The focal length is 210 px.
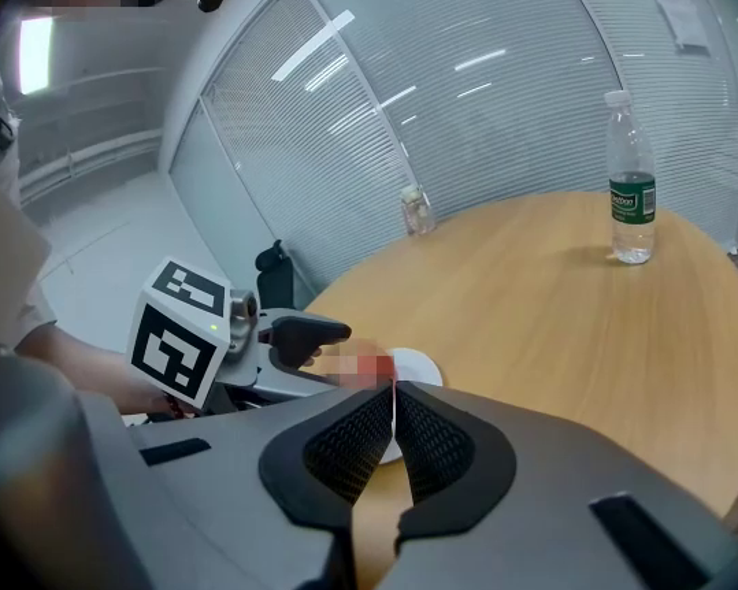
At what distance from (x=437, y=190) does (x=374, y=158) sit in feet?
1.100

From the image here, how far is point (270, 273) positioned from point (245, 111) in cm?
106.3

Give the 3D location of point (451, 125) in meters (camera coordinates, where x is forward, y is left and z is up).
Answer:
(0.641, -0.320, 0.690)

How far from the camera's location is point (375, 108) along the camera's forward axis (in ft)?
2.334

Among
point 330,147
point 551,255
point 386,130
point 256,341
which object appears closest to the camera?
point 256,341

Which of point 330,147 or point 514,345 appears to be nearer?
point 514,345

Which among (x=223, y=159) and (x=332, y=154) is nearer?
(x=332, y=154)

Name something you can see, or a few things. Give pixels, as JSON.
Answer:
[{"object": "clear water bottle", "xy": [631, 200]}, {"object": "small glass jar", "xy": [418, 210]}]

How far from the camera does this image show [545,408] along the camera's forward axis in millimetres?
129

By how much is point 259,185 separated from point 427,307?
1.390 m

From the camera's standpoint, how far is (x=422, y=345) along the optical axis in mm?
279

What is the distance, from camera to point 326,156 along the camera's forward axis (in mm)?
929

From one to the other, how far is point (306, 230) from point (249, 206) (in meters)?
0.523

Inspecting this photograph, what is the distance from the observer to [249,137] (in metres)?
1.013

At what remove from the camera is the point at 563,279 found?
0.217m

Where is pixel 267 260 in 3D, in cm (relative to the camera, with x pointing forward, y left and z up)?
(135.9, 69.8, 22.5)

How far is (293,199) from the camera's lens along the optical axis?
1153 mm

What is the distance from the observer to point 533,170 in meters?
0.602
